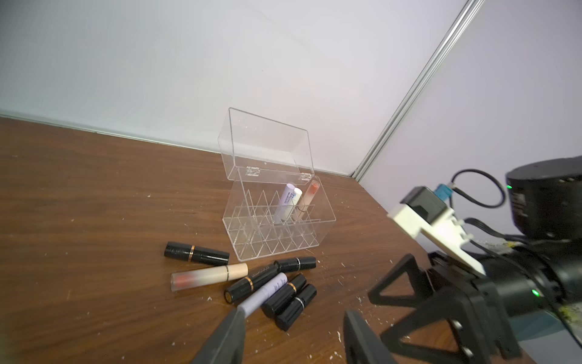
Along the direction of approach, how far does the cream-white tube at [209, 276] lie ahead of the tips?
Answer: 12.6 cm
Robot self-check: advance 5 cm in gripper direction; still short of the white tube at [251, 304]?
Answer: yes
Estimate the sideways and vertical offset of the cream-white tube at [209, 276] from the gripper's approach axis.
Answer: left: 10.4 cm; down: 11.1 cm
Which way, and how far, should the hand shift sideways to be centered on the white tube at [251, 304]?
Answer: left: 4.9 cm
